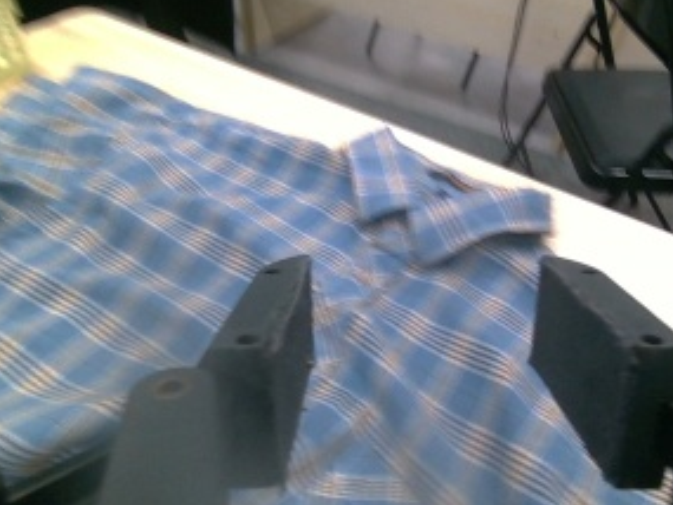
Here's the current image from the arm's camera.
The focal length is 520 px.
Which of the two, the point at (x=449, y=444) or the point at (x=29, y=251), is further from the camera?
point at (x=29, y=251)

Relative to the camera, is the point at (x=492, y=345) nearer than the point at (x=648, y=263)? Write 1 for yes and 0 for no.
1

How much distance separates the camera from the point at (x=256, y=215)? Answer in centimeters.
37.4

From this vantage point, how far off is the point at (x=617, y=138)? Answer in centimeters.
87.6

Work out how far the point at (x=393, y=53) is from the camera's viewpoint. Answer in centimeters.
196.9

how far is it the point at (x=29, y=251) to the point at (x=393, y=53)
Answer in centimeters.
182.9

